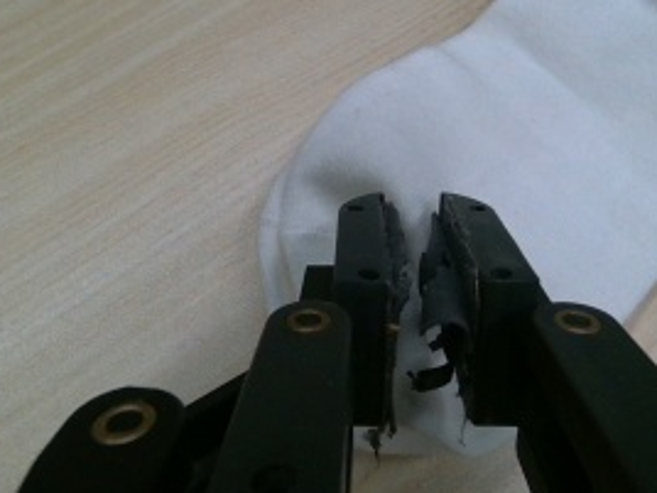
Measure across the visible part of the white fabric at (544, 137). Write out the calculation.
Physical size ≈ 7.9 cm
Edge pixels: (467, 31), (651, 285)
Size in pixels = √((651 − 467)² + (285 − 31)²) = 314 px
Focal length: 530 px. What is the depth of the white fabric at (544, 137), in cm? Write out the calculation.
Distance from the camera = focal length × physical size / size in pixels = 530 × 7.9 / 314 = 13.3 cm
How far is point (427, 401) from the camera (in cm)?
8.8
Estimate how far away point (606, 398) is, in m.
0.056
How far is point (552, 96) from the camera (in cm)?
13.6
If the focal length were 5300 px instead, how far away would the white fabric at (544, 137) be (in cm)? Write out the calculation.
Distance from the camera = focal length × physical size / size in pixels = 5300 × 7.9 / 314 = 133.3 cm
